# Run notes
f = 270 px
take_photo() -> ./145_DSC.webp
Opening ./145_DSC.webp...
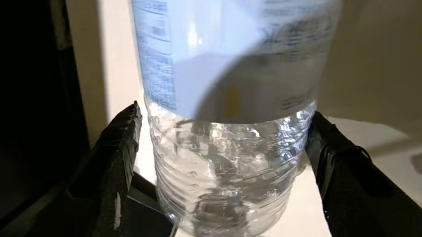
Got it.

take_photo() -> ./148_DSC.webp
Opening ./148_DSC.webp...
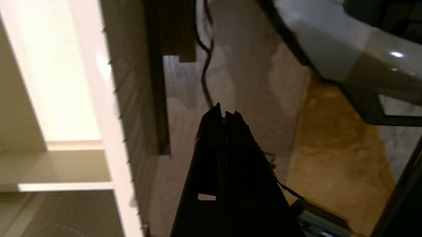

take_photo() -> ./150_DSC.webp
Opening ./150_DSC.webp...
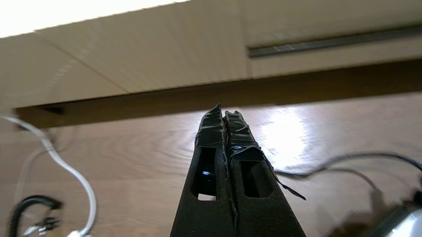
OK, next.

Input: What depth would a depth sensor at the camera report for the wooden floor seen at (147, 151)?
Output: 76.5 cm.
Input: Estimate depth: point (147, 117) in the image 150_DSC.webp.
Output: 78.4 cm.
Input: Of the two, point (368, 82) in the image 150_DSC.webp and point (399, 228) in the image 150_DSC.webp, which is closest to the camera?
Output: Point (399, 228) in the image 150_DSC.webp.
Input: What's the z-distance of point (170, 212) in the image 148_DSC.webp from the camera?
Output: 83.6 cm.
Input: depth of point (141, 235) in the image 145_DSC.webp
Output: 24.4 cm.
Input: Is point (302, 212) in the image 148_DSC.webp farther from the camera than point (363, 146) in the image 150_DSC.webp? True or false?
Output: True.
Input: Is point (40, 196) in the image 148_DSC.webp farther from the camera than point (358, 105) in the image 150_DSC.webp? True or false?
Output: False.
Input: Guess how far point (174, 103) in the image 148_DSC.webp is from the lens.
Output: 66.3 cm.
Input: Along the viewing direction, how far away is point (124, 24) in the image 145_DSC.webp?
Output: 15.6 cm.
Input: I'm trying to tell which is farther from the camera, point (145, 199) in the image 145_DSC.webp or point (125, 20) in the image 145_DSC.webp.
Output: Point (145, 199) in the image 145_DSC.webp.
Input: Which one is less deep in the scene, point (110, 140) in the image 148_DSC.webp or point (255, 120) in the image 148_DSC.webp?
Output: Point (110, 140) in the image 148_DSC.webp.
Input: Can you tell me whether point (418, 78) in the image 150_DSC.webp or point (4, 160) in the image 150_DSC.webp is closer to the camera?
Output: Point (418, 78) in the image 150_DSC.webp.
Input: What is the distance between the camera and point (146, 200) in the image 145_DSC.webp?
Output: 21.6 cm.
